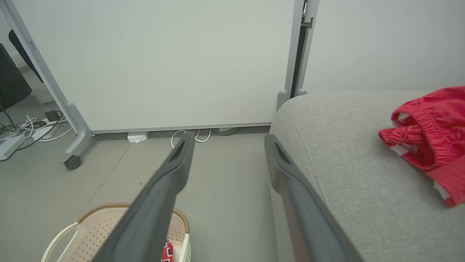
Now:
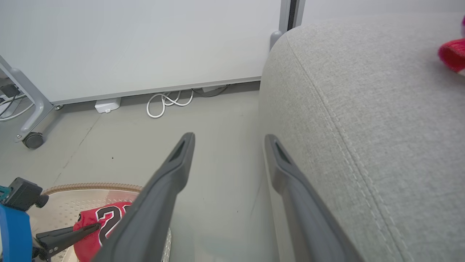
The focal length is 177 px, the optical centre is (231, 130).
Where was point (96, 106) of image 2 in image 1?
[128, 137]
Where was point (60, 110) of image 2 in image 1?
[95, 137]
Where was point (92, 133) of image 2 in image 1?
[123, 160]
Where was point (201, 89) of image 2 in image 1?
[217, 129]
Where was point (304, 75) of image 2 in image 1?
[299, 139]
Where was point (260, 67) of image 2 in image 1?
[268, 116]
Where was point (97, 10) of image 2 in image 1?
[147, 67]
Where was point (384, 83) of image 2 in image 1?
[345, 151]
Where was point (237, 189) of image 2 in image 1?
[246, 218]
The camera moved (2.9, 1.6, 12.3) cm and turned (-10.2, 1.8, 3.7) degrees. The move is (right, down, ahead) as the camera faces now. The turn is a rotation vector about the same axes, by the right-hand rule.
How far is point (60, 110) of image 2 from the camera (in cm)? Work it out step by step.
Same point in image 1: (95, 137)
Lens distortion: too large to triangulate
Depth by eye ≈ 79.8 cm
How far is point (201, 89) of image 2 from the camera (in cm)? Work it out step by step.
Same point in image 1: (217, 129)
Lens distortion: small
Corrected for the turn = (217, 129) rotated by (10.2, -1.8, -3.7) degrees = (210, 98)
Disparity in x = 210 - 201 = 9 px, too small to triangulate
Depth by eye ≈ 79.0 cm
